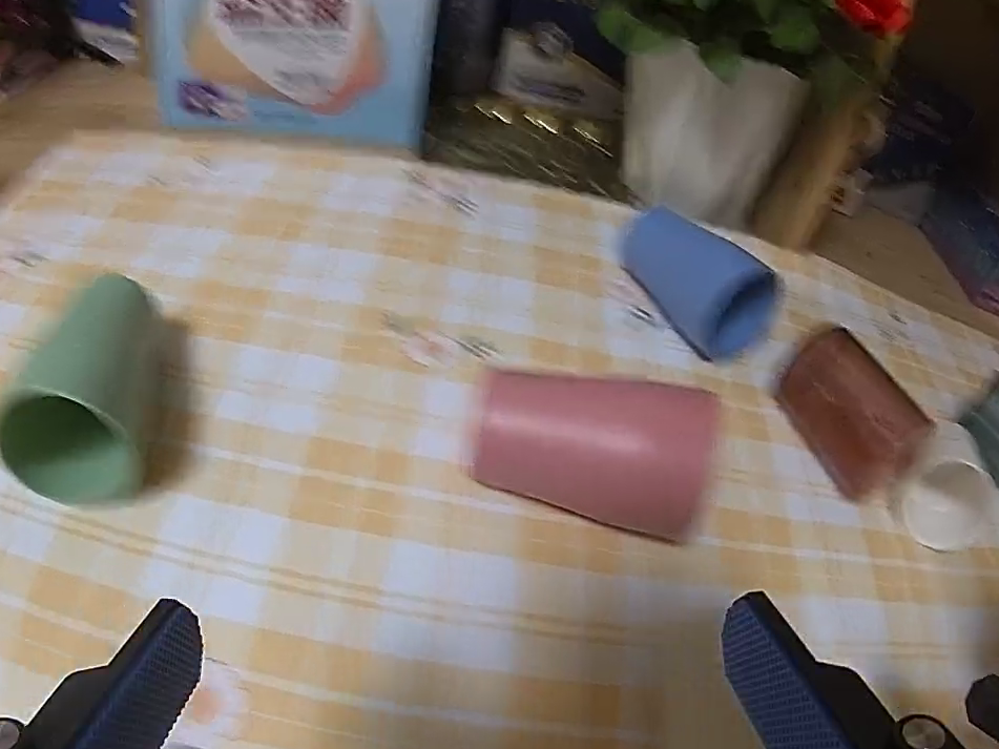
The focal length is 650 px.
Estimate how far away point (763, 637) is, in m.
0.10
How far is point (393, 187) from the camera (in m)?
0.48
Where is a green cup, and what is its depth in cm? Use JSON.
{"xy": [62, 458], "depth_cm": 26.6}
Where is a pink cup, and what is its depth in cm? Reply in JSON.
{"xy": [622, 453], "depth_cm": 26.2}
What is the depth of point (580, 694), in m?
0.25
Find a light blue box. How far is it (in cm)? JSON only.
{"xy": [295, 17], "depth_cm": 48.9}
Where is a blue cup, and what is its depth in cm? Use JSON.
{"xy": [715, 292], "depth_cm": 35.8}
